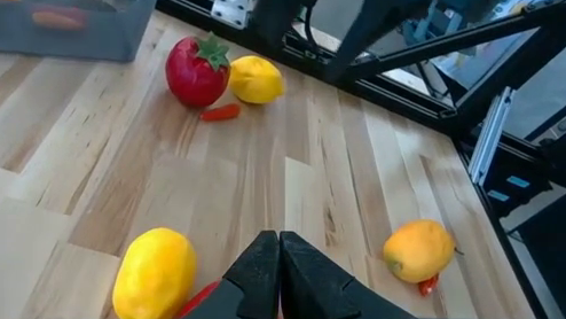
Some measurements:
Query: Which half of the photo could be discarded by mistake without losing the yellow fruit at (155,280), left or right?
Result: right
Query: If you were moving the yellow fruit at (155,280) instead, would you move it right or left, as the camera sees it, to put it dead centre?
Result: right
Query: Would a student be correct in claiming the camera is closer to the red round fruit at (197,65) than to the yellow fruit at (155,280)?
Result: no
